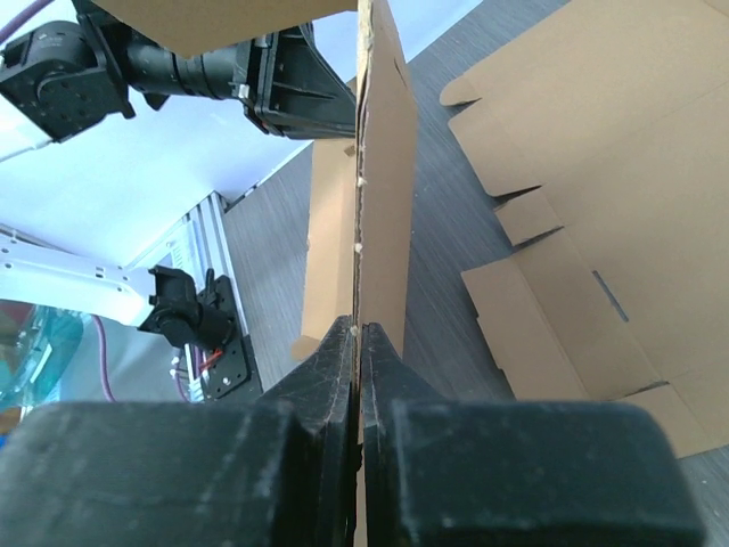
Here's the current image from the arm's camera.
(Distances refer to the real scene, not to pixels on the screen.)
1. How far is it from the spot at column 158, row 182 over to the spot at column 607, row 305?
~74.9 centimetres
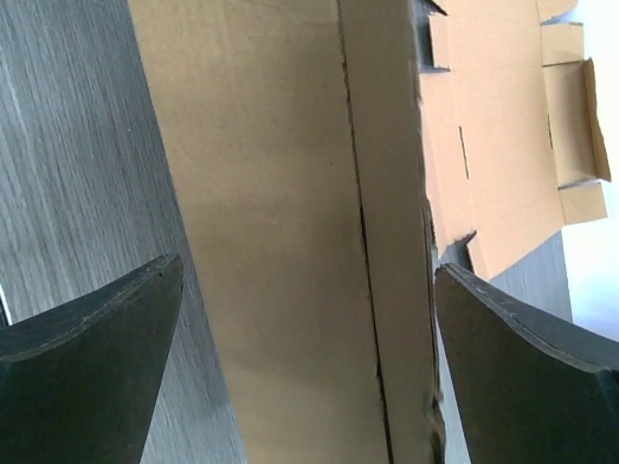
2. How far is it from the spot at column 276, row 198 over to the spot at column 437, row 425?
~8.1 centimetres
